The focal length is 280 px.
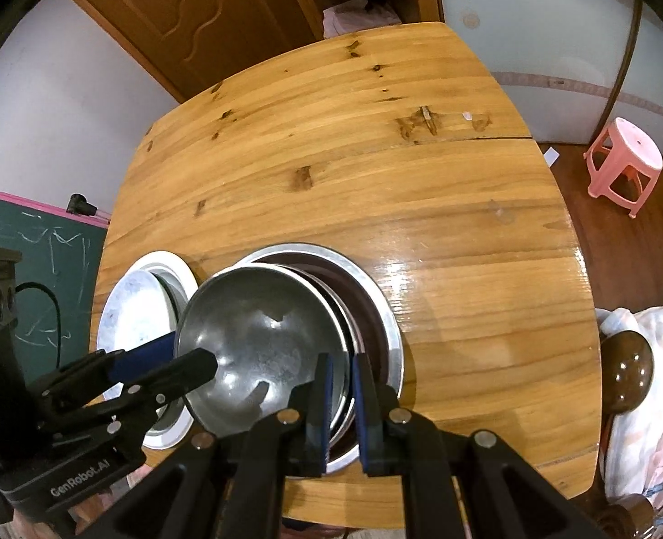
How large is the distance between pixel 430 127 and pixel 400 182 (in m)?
0.076

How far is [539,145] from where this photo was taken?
0.859 meters

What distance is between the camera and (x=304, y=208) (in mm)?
253

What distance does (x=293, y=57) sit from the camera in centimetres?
37.9

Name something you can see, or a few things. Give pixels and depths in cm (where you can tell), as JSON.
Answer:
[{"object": "pink stool", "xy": [623, 157]}, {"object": "table", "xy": [363, 135], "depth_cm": 26.1}, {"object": "steel bowl", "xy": [263, 340], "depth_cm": 15.7}, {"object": "dark chair knob", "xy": [627, 367]}]

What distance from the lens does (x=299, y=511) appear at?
16.5cm

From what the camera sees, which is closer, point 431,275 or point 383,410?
point 383,410

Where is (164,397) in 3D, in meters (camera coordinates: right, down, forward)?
(-0.080, 0.059, 0.104)

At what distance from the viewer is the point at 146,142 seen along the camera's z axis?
1.548ft

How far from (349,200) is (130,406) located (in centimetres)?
21.9

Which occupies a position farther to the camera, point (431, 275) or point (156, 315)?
point (156, 315)

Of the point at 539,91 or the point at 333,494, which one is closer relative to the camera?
the point at 333,494

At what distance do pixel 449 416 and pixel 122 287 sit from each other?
0.371m

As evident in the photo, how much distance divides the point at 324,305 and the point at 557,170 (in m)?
1.222

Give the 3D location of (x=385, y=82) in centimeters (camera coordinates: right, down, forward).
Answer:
(6.3, -23.1, 28.2)

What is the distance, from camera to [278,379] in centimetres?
15.0

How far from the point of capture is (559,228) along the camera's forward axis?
17.0cm

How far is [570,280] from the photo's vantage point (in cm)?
15.6
